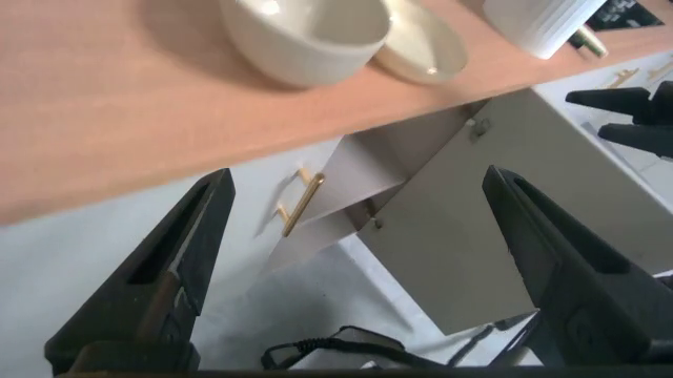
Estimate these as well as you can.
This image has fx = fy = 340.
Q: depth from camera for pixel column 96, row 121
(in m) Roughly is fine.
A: 0.21 m
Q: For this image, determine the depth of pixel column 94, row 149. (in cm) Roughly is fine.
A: 19 cm
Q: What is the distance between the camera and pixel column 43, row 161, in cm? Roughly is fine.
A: 18 cm
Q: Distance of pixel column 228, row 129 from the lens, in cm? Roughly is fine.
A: 24 cm
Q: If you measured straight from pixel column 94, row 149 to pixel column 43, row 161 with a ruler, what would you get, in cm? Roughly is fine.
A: 2 cm
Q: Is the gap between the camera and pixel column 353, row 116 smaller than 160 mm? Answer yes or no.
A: no
